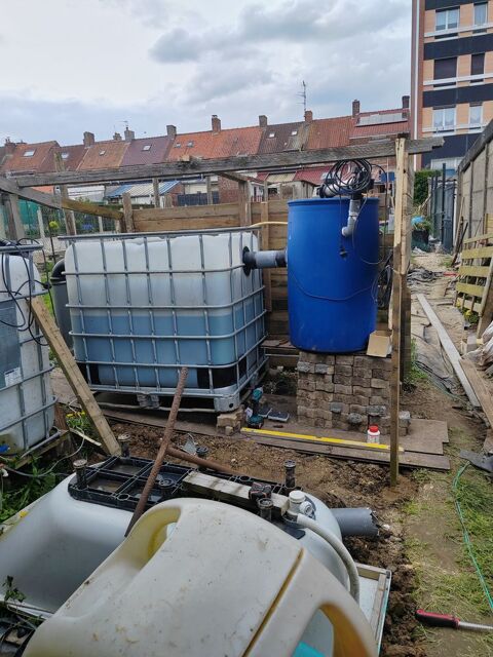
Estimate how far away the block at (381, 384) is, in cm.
317.4
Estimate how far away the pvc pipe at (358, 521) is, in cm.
228.0
